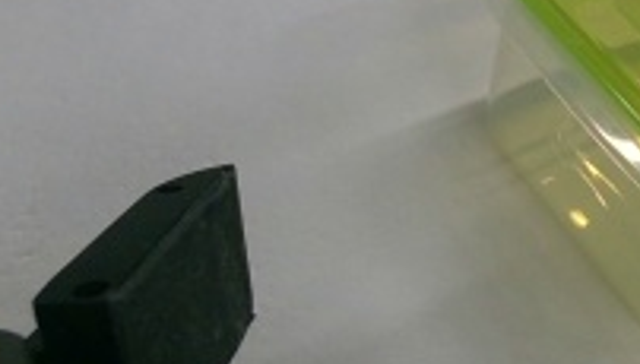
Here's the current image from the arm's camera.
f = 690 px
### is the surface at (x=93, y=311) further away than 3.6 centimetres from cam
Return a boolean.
true

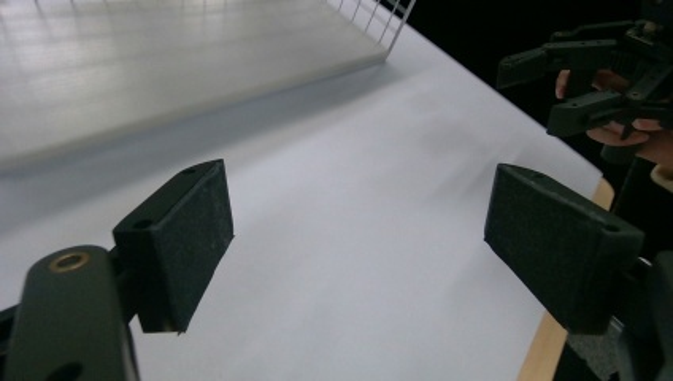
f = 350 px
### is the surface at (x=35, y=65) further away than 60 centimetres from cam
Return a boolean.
false

